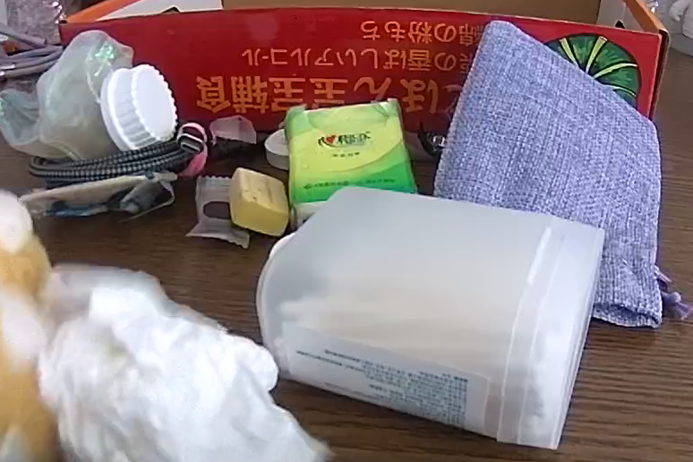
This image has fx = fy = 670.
Prompt: If I stand where the camera is, which way do I move my hand to go from the green tissue pack to the crushed bottle at (95, 103), right or left?
Response: left

Prompt: If sunlight bounced off a mirror at the crushed bottle at (95, 103) and landed on the green tissue pack, which way in the frame would the reflected light travel, left or right?
Response: right

Prompt: Someone says the yellow block at (260, 201) is farther from the camera than the crumpled white tissue. Are they right?
Response: yes

Prompt: Sorting items by how far they are from the camera, closest first, does the yellow block at (260, 201) come after the crumpled white tissue?
Response: yes

